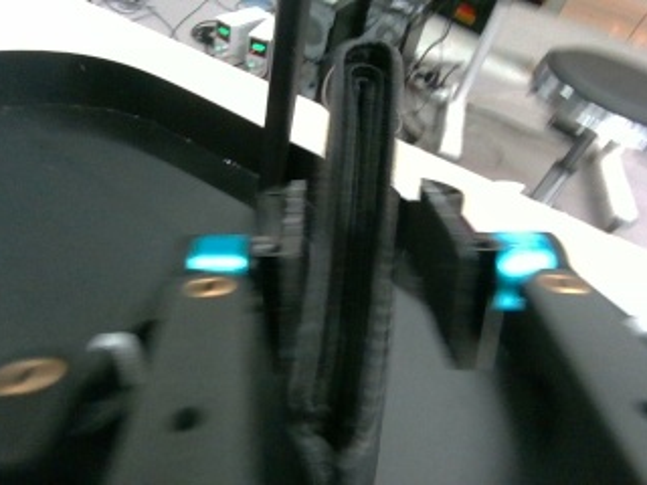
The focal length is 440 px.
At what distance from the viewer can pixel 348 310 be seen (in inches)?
3.53

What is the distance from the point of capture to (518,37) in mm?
1469

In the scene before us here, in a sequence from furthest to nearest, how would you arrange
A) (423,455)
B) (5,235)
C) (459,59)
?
(459,59), (5,235), (423,455)

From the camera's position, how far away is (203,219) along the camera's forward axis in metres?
0.197

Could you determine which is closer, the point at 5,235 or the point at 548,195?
the point at 5,235

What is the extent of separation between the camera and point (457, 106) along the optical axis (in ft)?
5.216

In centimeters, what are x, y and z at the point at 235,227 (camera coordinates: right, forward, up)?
(-3.9, 19.8, 0.7)

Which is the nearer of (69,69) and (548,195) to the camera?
(69,69)

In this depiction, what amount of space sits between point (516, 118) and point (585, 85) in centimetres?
108.2

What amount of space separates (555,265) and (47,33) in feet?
1.071

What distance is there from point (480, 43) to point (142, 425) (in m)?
1.648

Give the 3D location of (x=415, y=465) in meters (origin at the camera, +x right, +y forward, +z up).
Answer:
(0.030, 0.145, -0.074)

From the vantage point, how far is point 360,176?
0.098 m

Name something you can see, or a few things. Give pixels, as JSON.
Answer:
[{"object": "black folded wallet", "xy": [356, 203]}]

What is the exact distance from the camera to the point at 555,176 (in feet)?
3.095

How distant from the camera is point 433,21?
1819 mm

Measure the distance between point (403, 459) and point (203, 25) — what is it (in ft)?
5.325

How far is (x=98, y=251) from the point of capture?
17.6 centimetres
